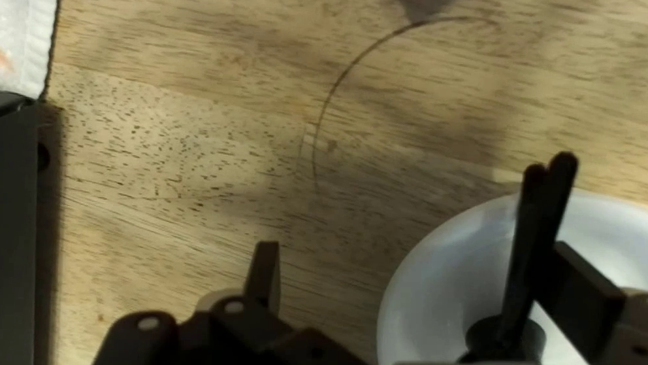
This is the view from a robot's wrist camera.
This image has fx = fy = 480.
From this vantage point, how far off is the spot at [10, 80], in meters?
0.237 m
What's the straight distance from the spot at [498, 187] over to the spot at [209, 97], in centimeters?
14.0 cm
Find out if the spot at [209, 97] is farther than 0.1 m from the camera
yep
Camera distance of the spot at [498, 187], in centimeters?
21.8 cm
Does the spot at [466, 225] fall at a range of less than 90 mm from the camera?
nope
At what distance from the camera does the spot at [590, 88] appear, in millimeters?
200 mm
